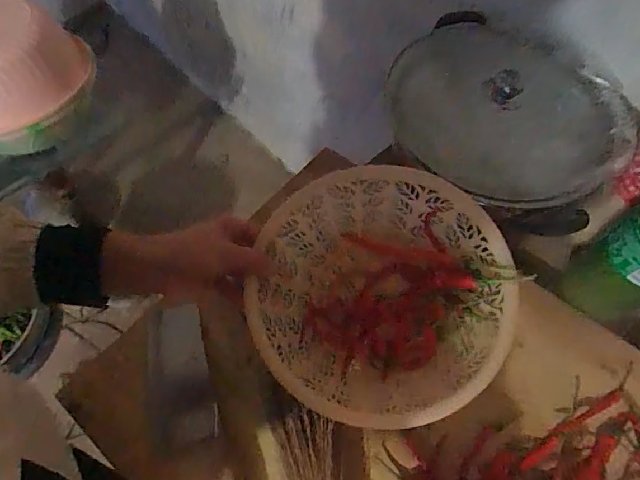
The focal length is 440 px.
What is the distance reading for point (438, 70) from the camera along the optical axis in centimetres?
77.6

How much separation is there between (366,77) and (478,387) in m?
1.13

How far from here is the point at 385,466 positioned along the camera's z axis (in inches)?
21.38

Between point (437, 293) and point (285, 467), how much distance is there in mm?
272

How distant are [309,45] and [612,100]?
879 mm

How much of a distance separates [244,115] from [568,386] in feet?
4.46

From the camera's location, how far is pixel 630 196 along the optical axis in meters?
0.59

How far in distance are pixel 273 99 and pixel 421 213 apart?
1.15 metres

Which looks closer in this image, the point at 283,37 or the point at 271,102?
the point at 283,37

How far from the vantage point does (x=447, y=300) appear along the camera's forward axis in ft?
1.57

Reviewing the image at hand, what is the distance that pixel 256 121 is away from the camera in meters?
1.62

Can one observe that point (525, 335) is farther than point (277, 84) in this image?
No

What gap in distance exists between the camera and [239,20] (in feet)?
4.33

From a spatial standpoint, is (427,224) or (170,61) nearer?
(427,224)

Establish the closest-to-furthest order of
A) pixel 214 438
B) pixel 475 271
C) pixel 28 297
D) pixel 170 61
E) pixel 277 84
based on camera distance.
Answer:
pixel 28 297
pixel 475 271
pixel 214 438
pixel 277 84
pixel 170 61

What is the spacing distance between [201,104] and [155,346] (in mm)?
1267

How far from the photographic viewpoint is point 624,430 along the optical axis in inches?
21.73

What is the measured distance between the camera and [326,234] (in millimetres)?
524

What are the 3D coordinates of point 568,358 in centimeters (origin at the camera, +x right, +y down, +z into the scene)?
(33.3, 15.9, 59.6)

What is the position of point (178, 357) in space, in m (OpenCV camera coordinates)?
(-0.198, 0.163, 0.619)

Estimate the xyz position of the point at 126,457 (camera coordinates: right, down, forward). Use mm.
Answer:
(-244, 274, 561)

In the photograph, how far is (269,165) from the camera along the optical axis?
1.71 m

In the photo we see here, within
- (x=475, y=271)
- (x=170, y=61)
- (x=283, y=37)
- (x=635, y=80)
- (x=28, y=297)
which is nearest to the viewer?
(x=28, y=297)
